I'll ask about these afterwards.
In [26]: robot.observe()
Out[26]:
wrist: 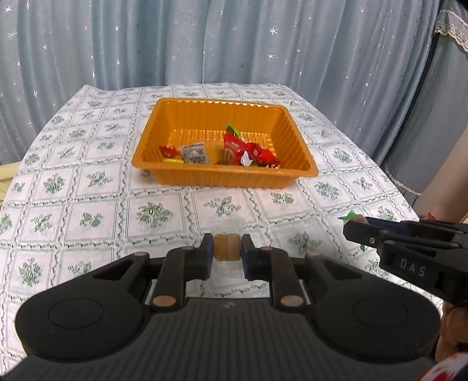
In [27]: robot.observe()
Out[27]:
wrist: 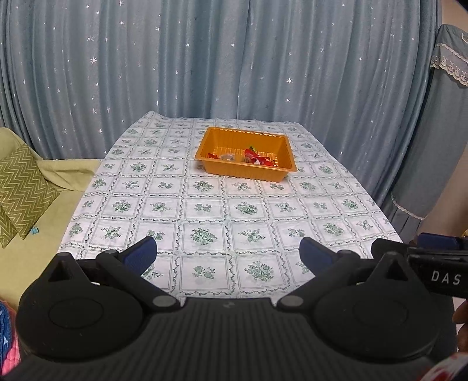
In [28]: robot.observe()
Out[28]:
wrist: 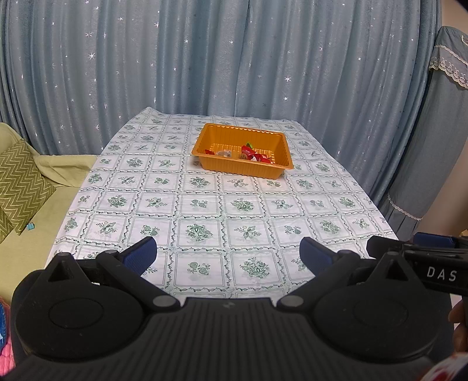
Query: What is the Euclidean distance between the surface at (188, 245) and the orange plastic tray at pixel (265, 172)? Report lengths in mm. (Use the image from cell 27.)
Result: 291 mm
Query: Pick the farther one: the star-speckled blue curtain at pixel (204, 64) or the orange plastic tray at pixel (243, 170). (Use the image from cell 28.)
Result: The star-speckled blue curtain
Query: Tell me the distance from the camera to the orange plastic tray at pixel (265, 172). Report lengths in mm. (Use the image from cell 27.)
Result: 589 mm
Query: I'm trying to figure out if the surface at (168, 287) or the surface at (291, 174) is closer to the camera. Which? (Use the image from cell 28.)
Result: The surface at (168, 287)
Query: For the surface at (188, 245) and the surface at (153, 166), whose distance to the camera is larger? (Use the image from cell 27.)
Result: The surface at (153, 166)
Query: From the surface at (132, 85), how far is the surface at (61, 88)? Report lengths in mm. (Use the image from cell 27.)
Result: 445 mm
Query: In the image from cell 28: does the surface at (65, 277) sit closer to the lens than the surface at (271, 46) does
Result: Yes
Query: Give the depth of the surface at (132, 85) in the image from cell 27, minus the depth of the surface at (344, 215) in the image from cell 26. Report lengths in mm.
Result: 571 mm
